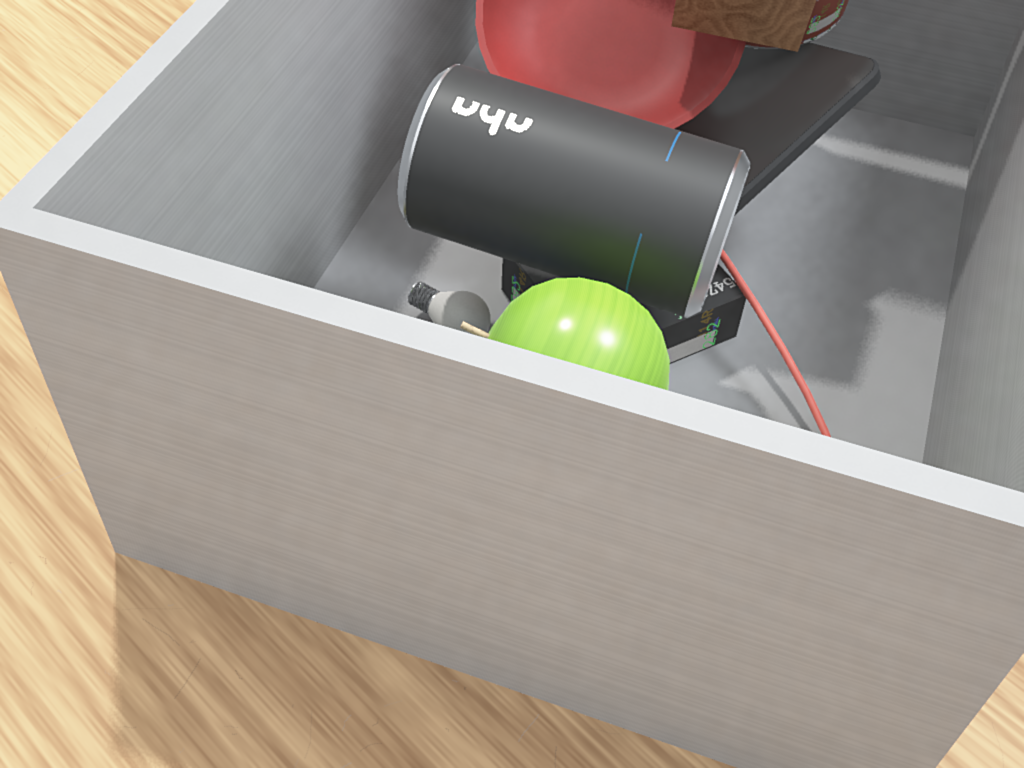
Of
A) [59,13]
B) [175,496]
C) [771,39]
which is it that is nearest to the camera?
[175,496]

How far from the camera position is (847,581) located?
0.312 meters

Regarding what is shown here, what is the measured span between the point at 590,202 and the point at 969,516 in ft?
0.629

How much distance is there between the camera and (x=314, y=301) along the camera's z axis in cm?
31.3

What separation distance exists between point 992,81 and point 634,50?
218 millimetres

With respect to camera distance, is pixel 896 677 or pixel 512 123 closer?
pixel 896 677

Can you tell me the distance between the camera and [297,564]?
16.26 inches

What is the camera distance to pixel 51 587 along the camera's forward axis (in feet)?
1.466

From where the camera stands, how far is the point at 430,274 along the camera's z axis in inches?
21.98

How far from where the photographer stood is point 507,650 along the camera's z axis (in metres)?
0.406

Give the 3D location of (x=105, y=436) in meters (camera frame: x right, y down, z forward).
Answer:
(-0.135, 0.017, 0.393)

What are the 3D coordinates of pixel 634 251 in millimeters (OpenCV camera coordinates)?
(44, -48, 426)

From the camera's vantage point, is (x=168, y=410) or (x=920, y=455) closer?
(x=168, y=410)

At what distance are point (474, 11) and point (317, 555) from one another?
0.374 meters

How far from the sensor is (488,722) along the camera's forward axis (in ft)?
1.372

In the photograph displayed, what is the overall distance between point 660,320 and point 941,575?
225mm

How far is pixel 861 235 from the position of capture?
587mm

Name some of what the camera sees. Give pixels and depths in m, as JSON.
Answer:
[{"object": "can", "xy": [570, 187], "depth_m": 0.425}]
